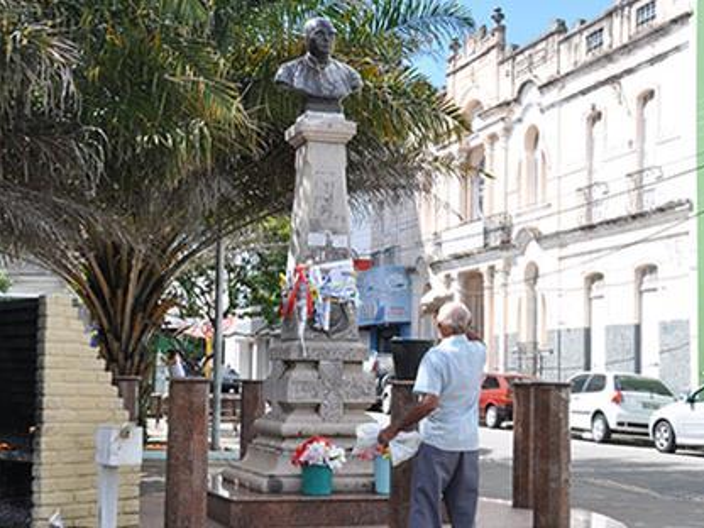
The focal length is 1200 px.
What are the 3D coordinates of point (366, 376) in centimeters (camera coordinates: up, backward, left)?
(-95, -1009, -12)

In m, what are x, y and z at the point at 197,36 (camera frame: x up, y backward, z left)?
(2.18, -11.38, 1.48)

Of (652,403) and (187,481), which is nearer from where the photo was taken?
(187,481)

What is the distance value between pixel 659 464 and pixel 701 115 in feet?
34.1

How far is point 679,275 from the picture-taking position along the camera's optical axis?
26.6m

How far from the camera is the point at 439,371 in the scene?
6.98m

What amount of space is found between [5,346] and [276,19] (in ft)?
22.7

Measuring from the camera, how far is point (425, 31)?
15.4 metres

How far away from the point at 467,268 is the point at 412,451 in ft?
97.5

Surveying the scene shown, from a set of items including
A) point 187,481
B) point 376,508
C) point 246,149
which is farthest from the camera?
point 246,149

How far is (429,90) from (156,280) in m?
5.50

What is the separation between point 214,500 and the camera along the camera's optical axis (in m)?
9.48

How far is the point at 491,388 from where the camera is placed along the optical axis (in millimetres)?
27906

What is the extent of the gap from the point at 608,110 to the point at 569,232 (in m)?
3.29

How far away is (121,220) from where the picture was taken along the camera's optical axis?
1095cm

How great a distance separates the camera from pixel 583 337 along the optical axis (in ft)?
99.1

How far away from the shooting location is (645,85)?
27965 millimetres

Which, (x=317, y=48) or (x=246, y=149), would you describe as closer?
(x=317, y=48)

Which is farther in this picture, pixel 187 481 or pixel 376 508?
pixel 376 508

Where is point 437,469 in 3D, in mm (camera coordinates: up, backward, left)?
(-1217, -7092, -505)

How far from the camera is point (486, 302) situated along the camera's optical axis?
1405 inches

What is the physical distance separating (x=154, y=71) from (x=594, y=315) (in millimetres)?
21796

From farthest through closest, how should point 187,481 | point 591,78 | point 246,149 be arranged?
point 591,78, point 246,149, point 187,481
